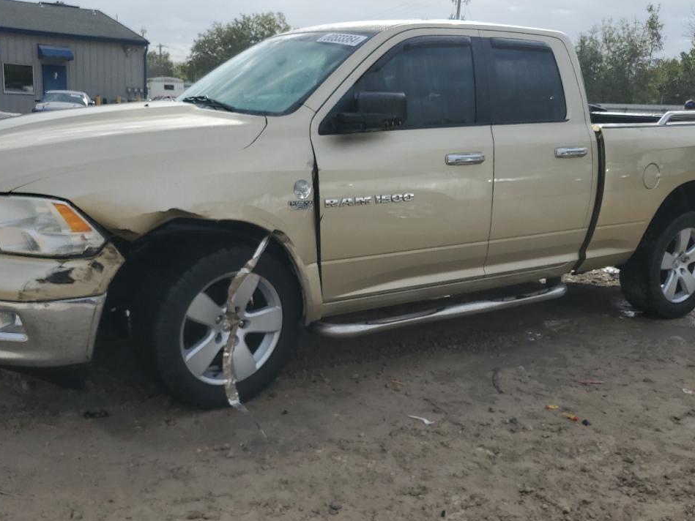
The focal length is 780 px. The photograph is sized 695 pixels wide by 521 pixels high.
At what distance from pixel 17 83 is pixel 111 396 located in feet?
106

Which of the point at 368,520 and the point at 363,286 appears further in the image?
the point at 363,286

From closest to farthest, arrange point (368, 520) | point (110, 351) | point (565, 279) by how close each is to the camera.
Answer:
point (368, 520), point (110, 351), point (565, 279)

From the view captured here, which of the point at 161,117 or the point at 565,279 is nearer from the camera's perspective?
the point at 161,117

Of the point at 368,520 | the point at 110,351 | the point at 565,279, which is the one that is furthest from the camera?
the point at 565,279

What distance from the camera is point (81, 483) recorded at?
3.16 metres

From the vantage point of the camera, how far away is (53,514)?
2.93 metres

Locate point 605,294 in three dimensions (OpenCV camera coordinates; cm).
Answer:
(216, 29, 649)

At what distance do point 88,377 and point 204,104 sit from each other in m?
1.63

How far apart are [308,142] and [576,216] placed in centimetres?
199

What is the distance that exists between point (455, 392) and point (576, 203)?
1.50 meters

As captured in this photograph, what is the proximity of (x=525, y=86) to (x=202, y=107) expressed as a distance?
195 centimetres

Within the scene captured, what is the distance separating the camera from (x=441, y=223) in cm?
427

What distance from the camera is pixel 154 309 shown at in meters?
3.50

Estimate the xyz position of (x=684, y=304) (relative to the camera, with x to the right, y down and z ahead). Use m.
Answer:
(2.49, 0.32, 5.72)

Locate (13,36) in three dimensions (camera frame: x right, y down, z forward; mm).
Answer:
(-13859, -9292, 32272)

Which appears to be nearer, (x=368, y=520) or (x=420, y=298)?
(x=368, y=520)

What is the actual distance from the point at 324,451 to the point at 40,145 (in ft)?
6.06

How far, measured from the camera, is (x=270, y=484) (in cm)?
321

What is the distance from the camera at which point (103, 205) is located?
130 inches

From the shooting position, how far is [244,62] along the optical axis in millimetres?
4694

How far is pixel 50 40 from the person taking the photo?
3310 centimetres

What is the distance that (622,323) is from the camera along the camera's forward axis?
5.66 metres
